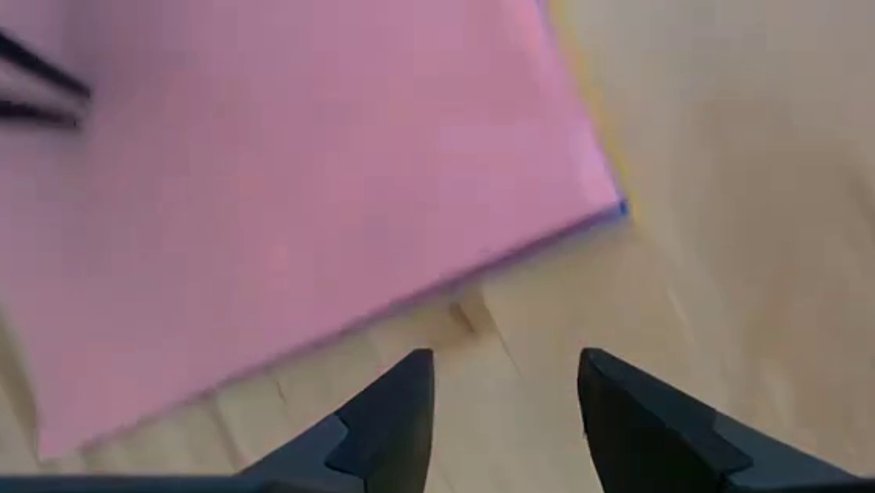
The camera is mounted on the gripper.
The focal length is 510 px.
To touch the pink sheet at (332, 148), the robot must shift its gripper 5 centimetres left, 4 centimetres up and 7 centimetres forward.
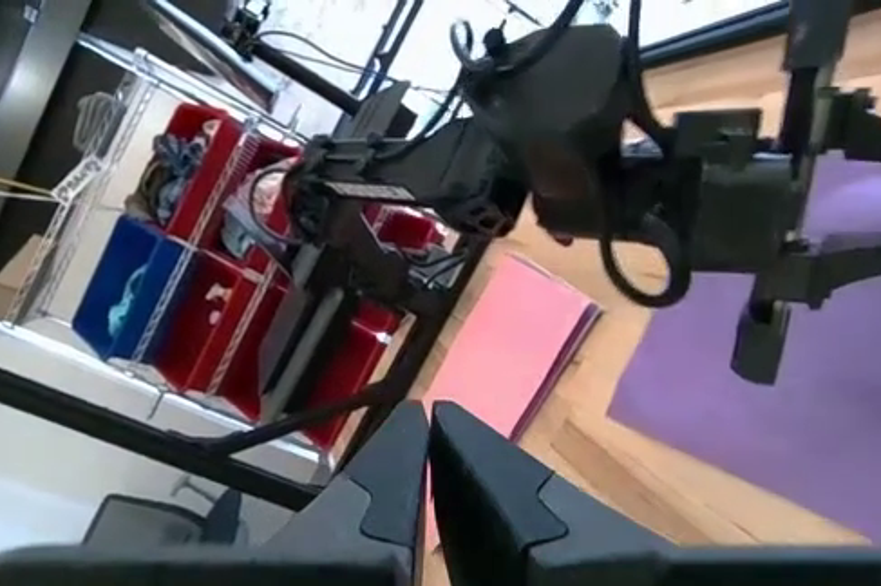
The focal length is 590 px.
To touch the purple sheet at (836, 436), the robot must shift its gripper 24 centimetres right, 11 centimetres down and 18 centimetres forward.
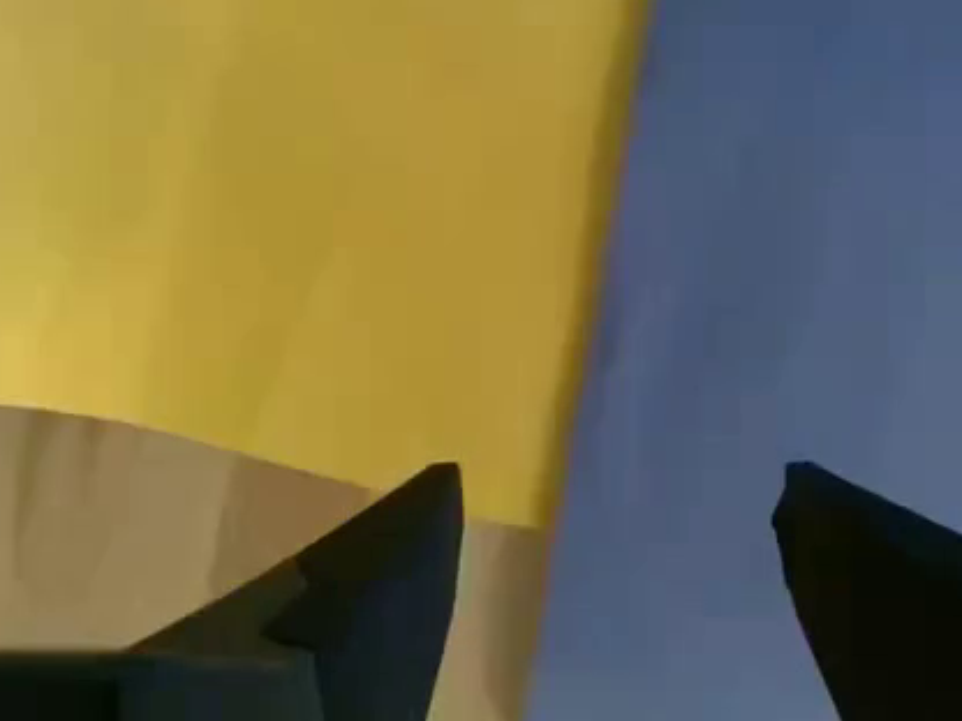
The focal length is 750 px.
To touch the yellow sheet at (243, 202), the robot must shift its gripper 7 centimetres left, 4 centimetres up and 5 centimetres forward.
